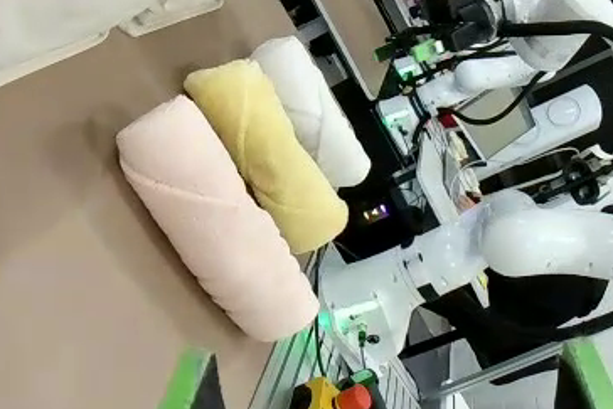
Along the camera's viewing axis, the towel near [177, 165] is 434 mm out.
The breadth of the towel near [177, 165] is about 71 mm.
